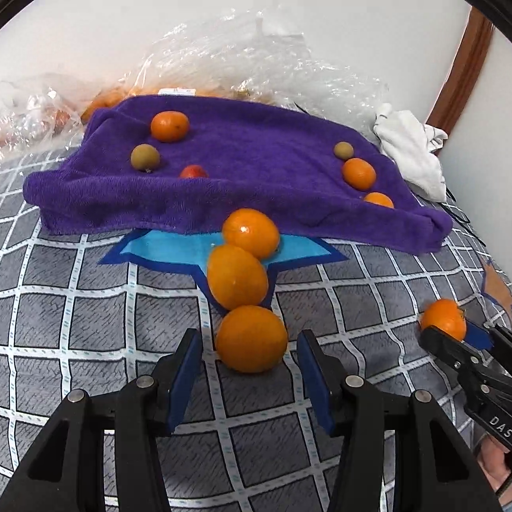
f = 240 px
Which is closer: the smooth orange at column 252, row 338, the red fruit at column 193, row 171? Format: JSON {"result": "smooth orange"}
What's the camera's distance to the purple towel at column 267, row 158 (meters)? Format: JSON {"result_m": 0.234}
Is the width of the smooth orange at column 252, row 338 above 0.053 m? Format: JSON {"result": false}
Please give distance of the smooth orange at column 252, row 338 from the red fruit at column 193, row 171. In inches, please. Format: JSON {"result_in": 4.9}
